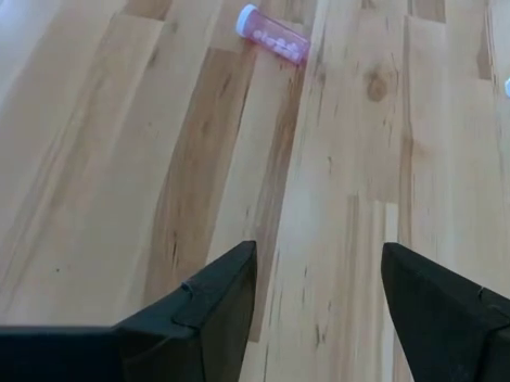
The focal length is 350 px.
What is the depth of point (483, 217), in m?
0.278
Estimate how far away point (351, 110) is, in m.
0.301
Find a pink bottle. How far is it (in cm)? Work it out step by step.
Position in the image: (259, 28)
Opposite edges: (267, 47), (279, 23)
Apparent size = √((279 − 267)² + (47 − 23)²) = 27 px
Real size ≈ 2.3 cm
Depth = focal length × real size / apparent size = 350 × 2.3 / 27 = 29.8 cm
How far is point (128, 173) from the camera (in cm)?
25.6
